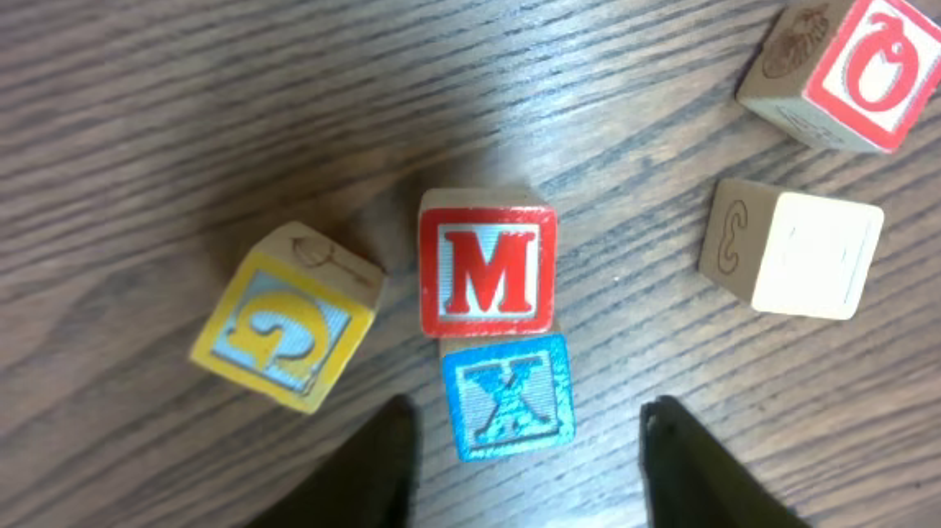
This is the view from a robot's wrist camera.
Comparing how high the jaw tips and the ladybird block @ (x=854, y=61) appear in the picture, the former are lower.
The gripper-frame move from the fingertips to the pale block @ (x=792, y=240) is 6.5 centimeters right, 1.5 centimeters up and 4.3 centimeters forward.
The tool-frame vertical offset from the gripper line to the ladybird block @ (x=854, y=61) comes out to 5.5 centimeters up.
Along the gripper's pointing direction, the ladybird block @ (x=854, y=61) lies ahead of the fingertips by 5.5 centimeters.
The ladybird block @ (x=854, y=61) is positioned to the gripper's right.
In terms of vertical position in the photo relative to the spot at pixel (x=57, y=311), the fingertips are further down.
